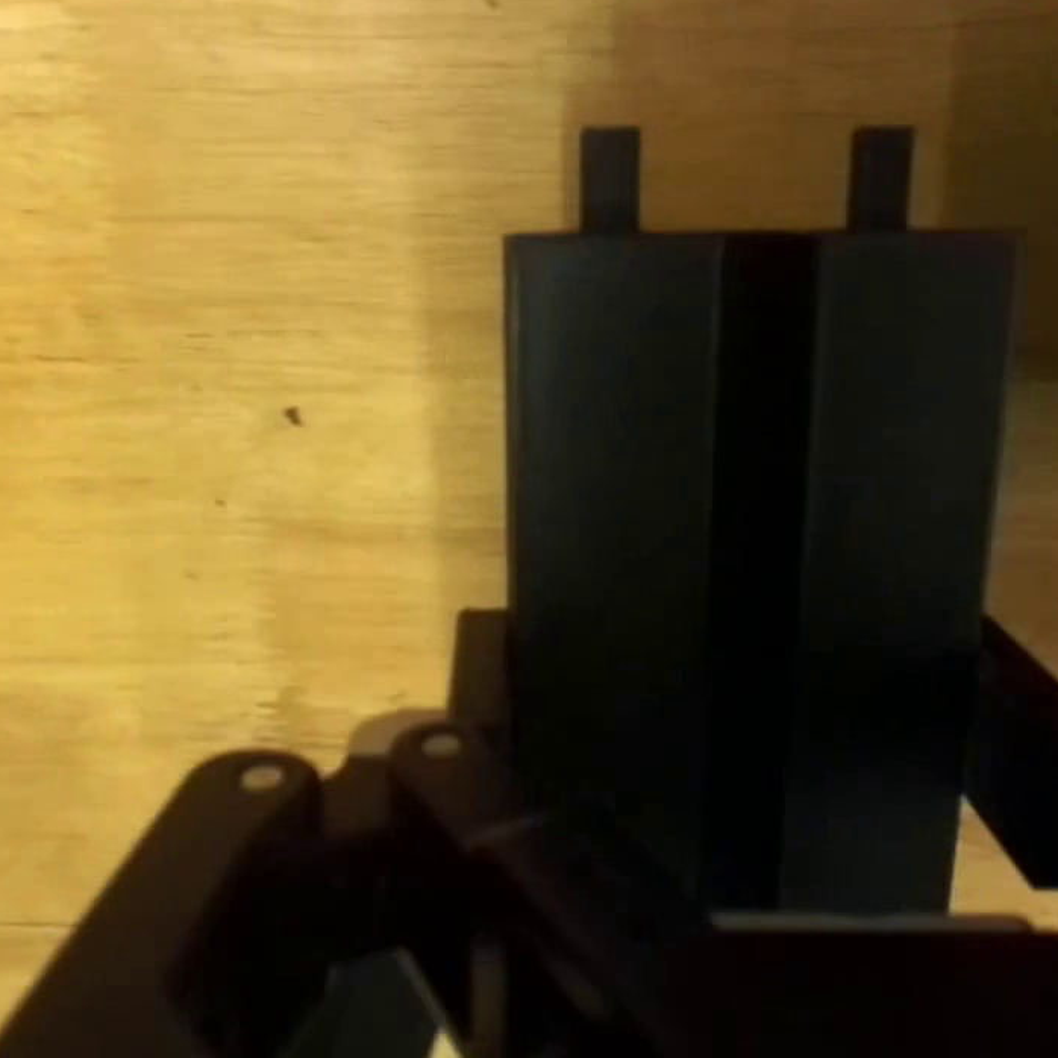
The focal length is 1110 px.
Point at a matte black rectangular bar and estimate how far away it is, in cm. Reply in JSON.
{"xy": [919, 290], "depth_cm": 14.7}
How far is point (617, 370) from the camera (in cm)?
15.0
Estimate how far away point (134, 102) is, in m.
0.228
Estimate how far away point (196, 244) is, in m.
0.237
